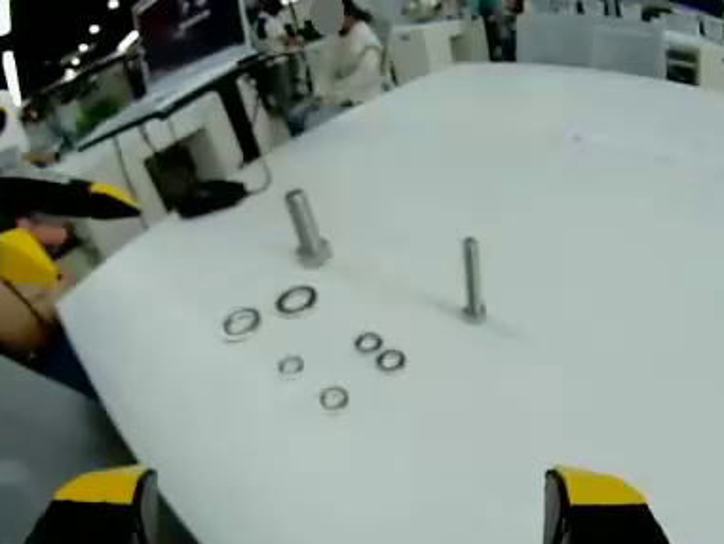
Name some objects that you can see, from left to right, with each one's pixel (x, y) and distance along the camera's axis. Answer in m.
1. metal washer: [299, 299], 0.331 m
2. metal bolt: [312, 250], 0.357 m
3. metal bolt: [476, 310], 0.258 m
4. white chair: [542, 38], 0.872 m

